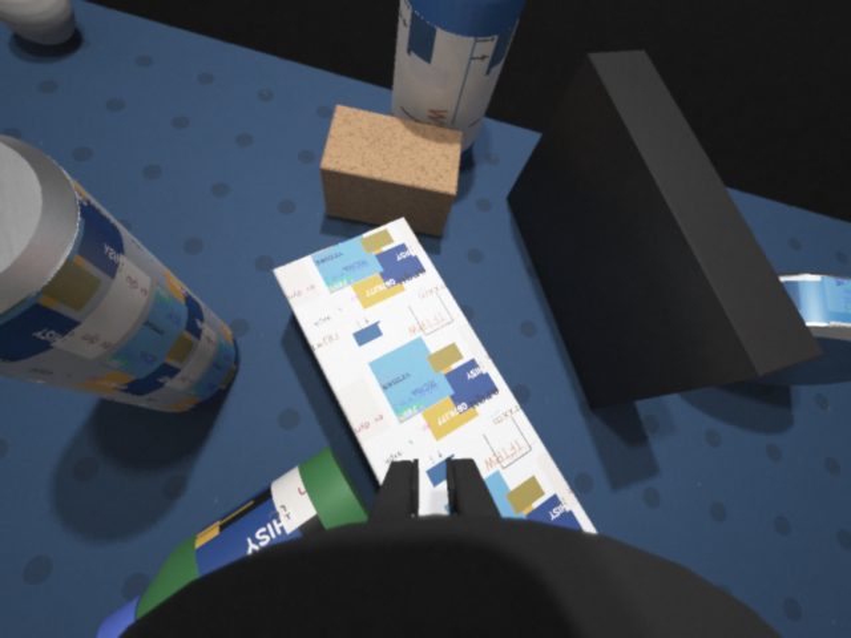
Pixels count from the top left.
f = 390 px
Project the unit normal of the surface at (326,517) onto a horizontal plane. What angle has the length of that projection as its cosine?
87°.

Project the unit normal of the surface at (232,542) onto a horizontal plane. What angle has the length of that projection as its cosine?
60°.

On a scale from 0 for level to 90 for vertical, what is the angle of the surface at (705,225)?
0°.

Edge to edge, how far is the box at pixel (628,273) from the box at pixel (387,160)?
43 millimetres.

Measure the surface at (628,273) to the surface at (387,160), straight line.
137 millimetres.

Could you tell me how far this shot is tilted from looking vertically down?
21°.

